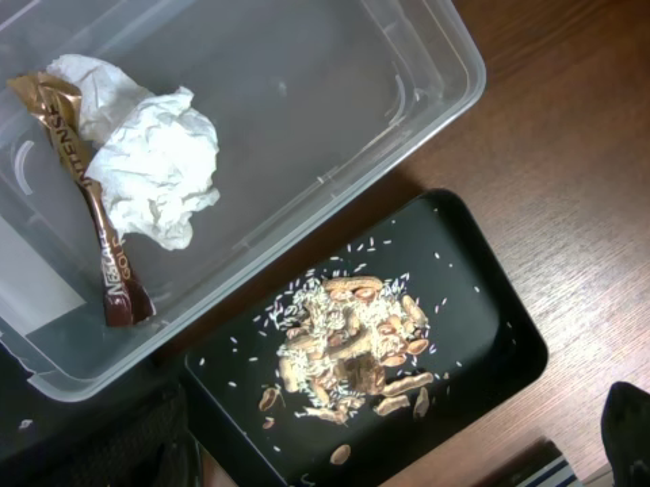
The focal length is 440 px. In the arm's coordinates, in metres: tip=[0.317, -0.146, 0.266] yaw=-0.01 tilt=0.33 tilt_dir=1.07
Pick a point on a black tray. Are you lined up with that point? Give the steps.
Black tray: at (484, 336)
Spot straight below the gripper: (341, 237)
Gap right in the picture ≈ 0.127 m
Gap up in the picture ≈ -0.093 m
Picture right, in the arm's axes = (cos(yaw), sin(yaw)) = (cos(-0.01), sin(-0.01)) = (1.000, -0.010)
Picture up, in the arm's axes = (-sin(yaw), cos(yaw)) = (0.010, 1.000)
Move = gap right * picture right + gap up * picture up = 0.127 * (1.000, -0.010) + (-0.093) * (0.010, 1.000) = (0.126, -0.094) m
Goal = tip + move = (0.317, -0.146) + (0.126, -0.094) = (0.443, -0.240) m
Length of the move = sqrt(0.126^2 + (-0.094)^2) = 0.157 m
Lined up (within 0.02 m)? 0.157 >= 0.02, so no
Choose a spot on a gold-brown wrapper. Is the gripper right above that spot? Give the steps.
Gold-brown wrapper: at (50, 96)
Spot straight below the gripper: (341, 237)
Gap right in the picture ≈ -0.181 m
Gap up in the picture ≈ 0.099 m
Picture right, in the arm's axes = (cos(yaw), sin(yaw)) = (cos(-0.01), sin(-0.01)) = (1.000, -0.010)
Picture up, in the arm's axes = (-sin(yaw), cos(yaw)) = (0.010, 1.000)
Move = gap right * picture right + gap up * picture up = -0.181 * (1.000, -0.010) + 0.099 * (0.010, 1.000) = (-0.180, 0.101) m
Goal = tip + move = (0.317, -0.146) + (-0.180, 0.101) = (0.137, -0.045) m
Length of the move = sqrt((-0.180)^2 + 0.101^2) = 0.206 m
Lined up (within 0.02 m)? 0.206 >= 0.02, so no
